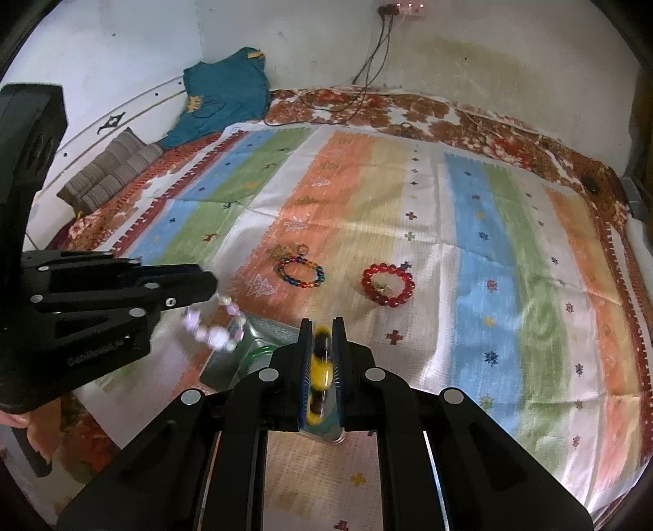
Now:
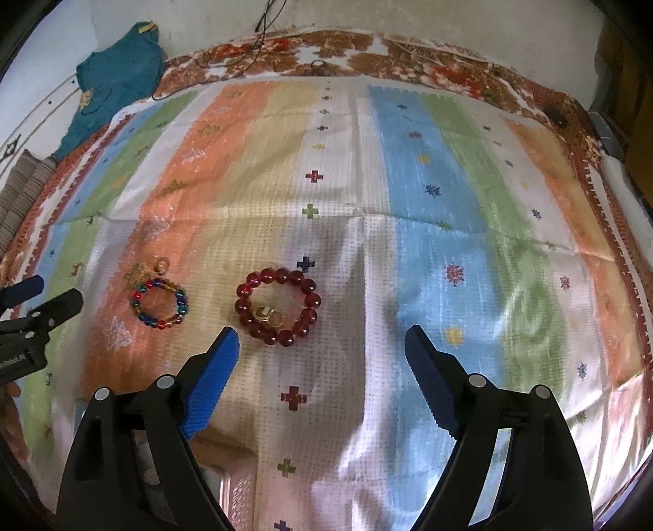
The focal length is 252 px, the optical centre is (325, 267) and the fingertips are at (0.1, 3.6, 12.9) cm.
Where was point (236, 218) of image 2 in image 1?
[361, 231]
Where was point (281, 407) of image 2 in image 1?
[386, 341]
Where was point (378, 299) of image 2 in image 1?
[446, 292]
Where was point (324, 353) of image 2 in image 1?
[414, 314]
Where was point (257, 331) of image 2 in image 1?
[375, 297]
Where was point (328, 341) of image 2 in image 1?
[417, 308]
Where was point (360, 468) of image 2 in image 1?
[431, 384]
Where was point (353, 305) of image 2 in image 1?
[432, 292]
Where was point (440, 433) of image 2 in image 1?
[478, 376]
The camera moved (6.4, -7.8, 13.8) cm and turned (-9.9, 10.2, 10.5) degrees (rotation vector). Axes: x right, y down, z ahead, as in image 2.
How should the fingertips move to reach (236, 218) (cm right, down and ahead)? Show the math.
In image 1: (361, 231)
Lens distortion: too large to triangulate
Estimated depth ≈ 25.2 cm
Right of the camera ≈ -9.5 cm
Down from the camera ≈ -5.2 cm
From the fingertips = (right, down, depth) - fingertips = (-9.5, -5.2, 25.2) - (0.1, 3.6, 12.9) = (-9.6, -8.8, 12.3) cm
Between the fingers? no
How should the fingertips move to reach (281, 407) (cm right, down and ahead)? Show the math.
In image 1: (386, 341)
Lens distortion: too large to triangulate
Estimated depth ≈ 16.8 cm
Right of the camera ≈ -3.3 cm
Down from the camera ≈ 10.6 cm
From the fingertips = (right, down, depth) - fingertips = (-3.3, 10.6, 16.8) - (0.1, 3.6, 12.9) = (-3.4, 7.0, 3.9) cm
Between the fingers? no
